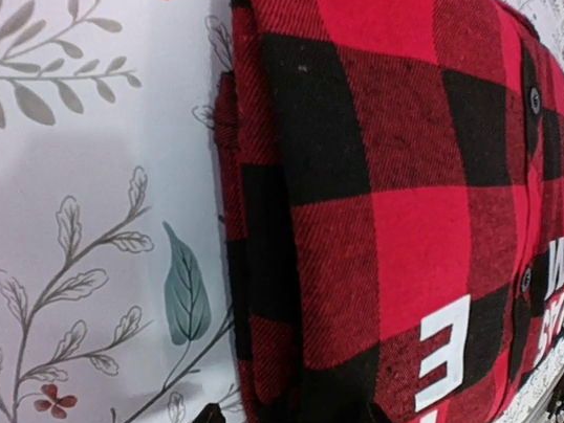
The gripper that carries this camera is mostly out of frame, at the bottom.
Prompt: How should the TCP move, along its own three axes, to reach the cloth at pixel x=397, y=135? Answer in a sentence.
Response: The move is 2.7 cm to the right, 7.4 cm up and 2.7 cm forward.

